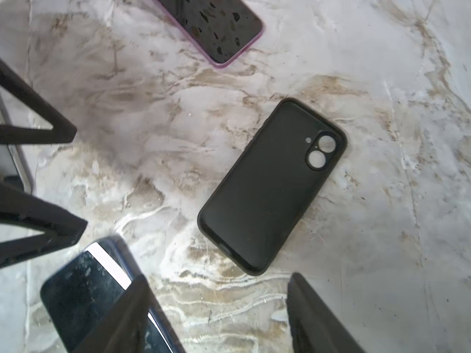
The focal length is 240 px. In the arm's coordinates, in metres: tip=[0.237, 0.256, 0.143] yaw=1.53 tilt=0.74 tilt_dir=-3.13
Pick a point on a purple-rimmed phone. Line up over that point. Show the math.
Purple-rimmed phone: pixel (199, 5)
Spot straight below the gripper: (223, 249)
Error right in the picture ≈ -0.025 m
Error up in the picture ≈ 0.237 m
Picture right, in the arm's axes = (cos(yaw), sin(yaw)) = (cos(1.53), sin(1.53)) = (0.041, 0.999)
Picture up, in the arm's axes = (-sin(yaw), cos(yaw)) = (-0.999, 0.041)
Move = error right × picture right + error up × picture up = -0.025 × (0.041, 0.999) + 0.237 × (-0.999, 0.041) = (-0.238, -0.015) m
Goal = tip + move = (0.237, 0.256) + (-0.238, -0.015) = (-0.001, 0.241) m
Length of the move = √((-0.238)² + (-0.015)²) = 0.238 m
Lined up already (within 0.02 m)? 0.238 ≥ 0.02, so no
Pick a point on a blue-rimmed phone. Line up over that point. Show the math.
Blue-rimmed phone: pixel (87, 286)
Spot straight below the gripper: (223, 249)
Error right in the picture ≈ -0.116 m
Error up in the picture ≈ -0.026 m
Picture right, in the arm's axes = (cos(yaw), sin(yaw)) = (cos(1.53), sin(1.53)) = (0.041, 0.999)
Picture up, in the arm's axes = (-sin(yaw), cos(yaw)) = (-0.999, 0.041)
Move = error right × picture right + error up × picture up = -0.116 × (0.041, 0.999) + (-0.026) × (-0.999, 0.041) = (0.021, -0.117) m
Goal = tip + move = (0.237, 0.256) + (0.021, -0.117) = (0.258, 0.139) m
Length of the move = √(0.021² + (-0.117)²) = 0.119 m
Lined up already (within 0.02 m)? 0.119 ≥ 0.02, so no
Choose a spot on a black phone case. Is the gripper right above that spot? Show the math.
Black phone case: pixel (271, 184)
Spot straight below the gripper: (223, 249)
Error right in the picture ≈ 0.046 m
Error up in the picture ≈ 0.055 m
Picture right, in the arm's axes = (cos(yaw), sin(yaw)) = (cos(1.53), sin(1.53)) = (0.041, 0.999)
Picture up, in the arm's axes = (-sin(yaw), cos(yaw)) = (-0.999, 0.041)
Move = error right × picture right + error up × picture up = 0.046 × (0.041, 0.999) + 0.055 × (-0.999, 0.041) = (-0.053, 0.048) m
Goal = tip + move = (0.237, 0.256) + (-0.053, 0.048) = (0.184, 0.304) m
Length of the move = √((-0.053)² + 0.048²) = 0.072 m
Lined up (within 0.02 m)? 0.072 ≥ 0.02, so no
